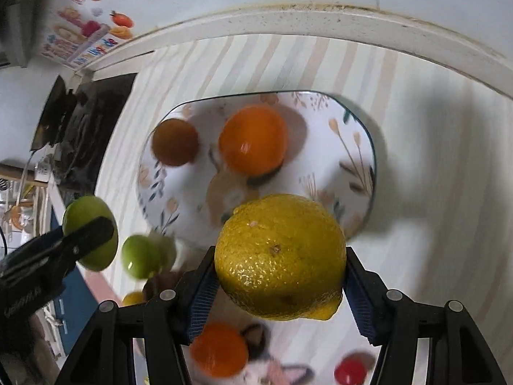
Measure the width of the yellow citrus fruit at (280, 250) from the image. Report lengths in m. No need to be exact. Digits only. 0.06
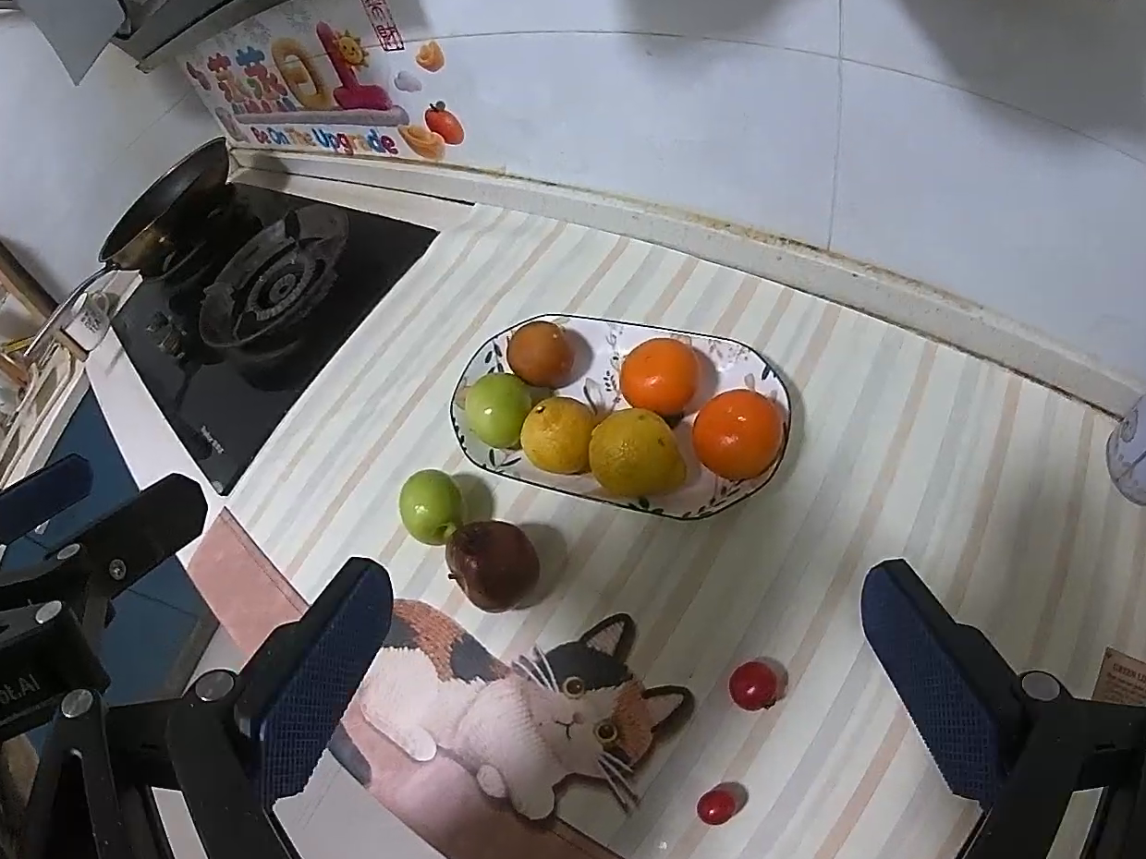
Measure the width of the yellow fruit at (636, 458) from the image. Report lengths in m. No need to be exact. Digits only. 0.06
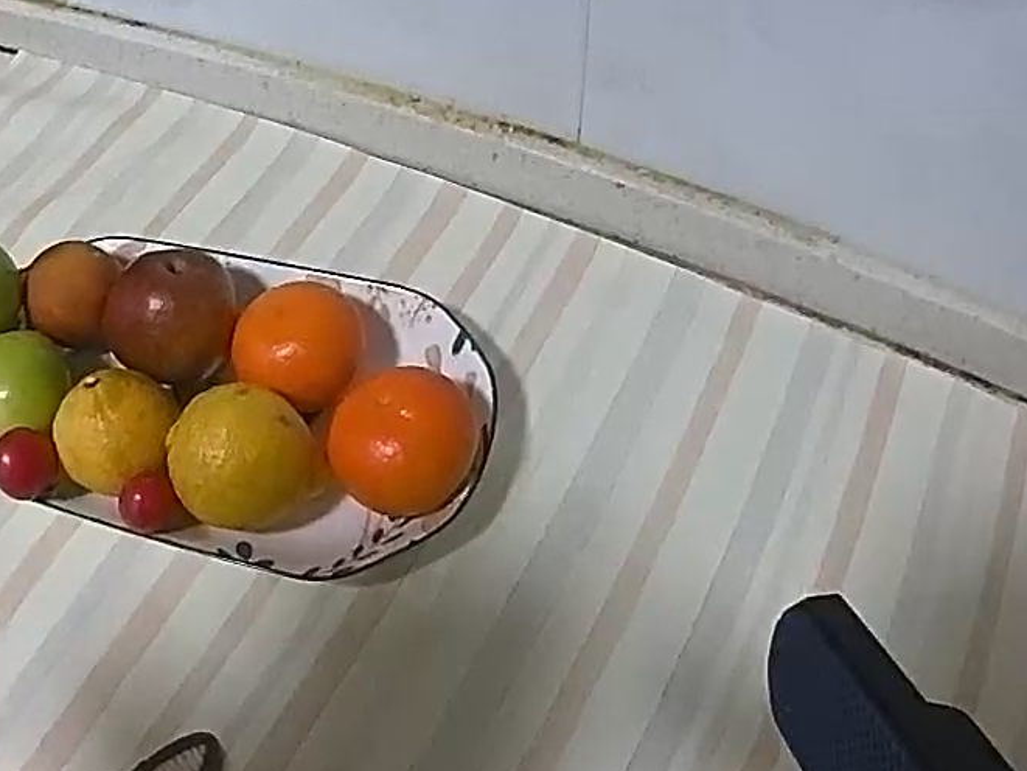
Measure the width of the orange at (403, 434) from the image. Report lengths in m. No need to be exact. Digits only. 0.06
